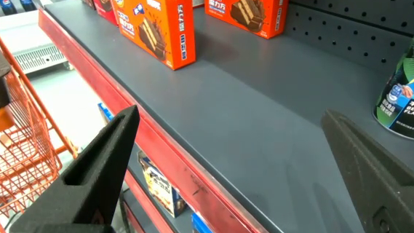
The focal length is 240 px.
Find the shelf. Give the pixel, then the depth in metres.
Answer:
(259,114), 0.279 metres

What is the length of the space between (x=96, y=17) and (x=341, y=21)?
17.83 inches

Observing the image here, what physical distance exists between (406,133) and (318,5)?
224 millimetres

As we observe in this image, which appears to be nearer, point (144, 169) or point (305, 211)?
point (305, 211)

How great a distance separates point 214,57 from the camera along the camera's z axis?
37.2 centimetres

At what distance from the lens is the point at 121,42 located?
1.355 ft

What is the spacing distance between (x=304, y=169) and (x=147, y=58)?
0.899 feet

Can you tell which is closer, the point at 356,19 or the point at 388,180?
the point at 388,180

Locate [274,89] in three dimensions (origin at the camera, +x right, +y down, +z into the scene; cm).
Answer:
(8.9, -3.5, 31.2)

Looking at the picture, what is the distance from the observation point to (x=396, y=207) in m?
0.07

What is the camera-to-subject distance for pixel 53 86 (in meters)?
1.61

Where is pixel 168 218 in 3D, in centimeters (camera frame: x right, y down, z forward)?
(-9.4, 24.8, 58.6)

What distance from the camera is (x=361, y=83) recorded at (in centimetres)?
32.2

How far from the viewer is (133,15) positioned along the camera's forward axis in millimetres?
366

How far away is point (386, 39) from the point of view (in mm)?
319

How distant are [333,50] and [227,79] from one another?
189 mm

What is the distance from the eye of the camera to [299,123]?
26.7cm

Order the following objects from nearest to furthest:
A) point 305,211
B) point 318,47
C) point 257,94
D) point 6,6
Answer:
point 305,211 → point 257,94 → point 318,47 → point 6,6
